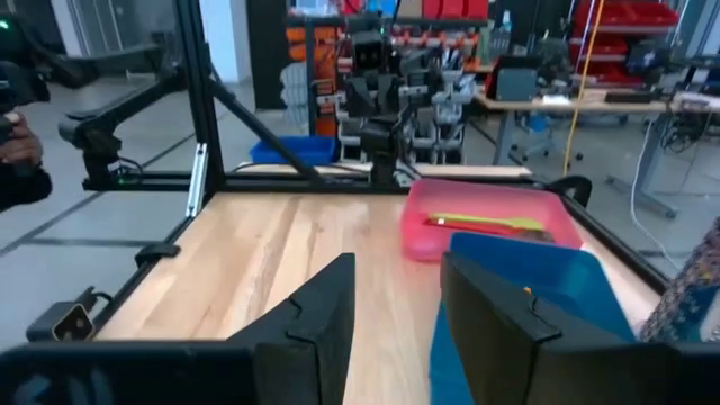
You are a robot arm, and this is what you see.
In this picture, how far from the camera is the spot at x=662, y=102, in mm? 2283
what is distance of the spot at x=289, y=21 to the camera
I need it in mm. 2287
The spot at x=484, y=371 is it farther from camera than the spot at x=384, y=131? Return a boolean. False
